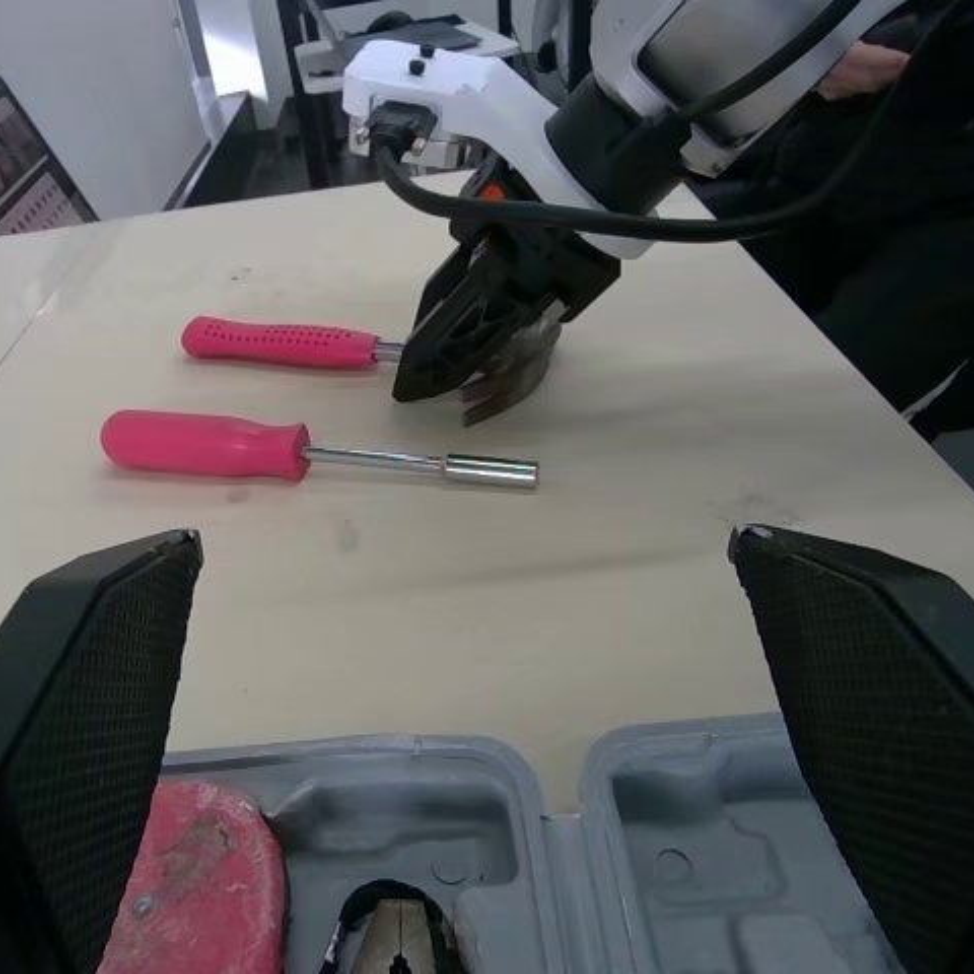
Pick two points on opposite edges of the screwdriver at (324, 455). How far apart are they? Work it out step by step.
Physical size ≈ 17.4 cm
Opposite edges: (102, 436), (538, 474)
Size in pixels = √((538 - 102)² + (474 - 436)²) = 438 px
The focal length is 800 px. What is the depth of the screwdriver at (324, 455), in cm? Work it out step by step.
Depth = focal length × physical size / size in pixels = 800 × 17.4 / 438 = 31.8 cm
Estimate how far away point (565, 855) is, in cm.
16.4
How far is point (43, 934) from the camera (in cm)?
6.3
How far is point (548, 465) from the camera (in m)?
0.286
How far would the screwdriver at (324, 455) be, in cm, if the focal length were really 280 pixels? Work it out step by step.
Depth = focal length × physical size / size in pixels = 280 × 17.4 / 438 = 11.1 cm
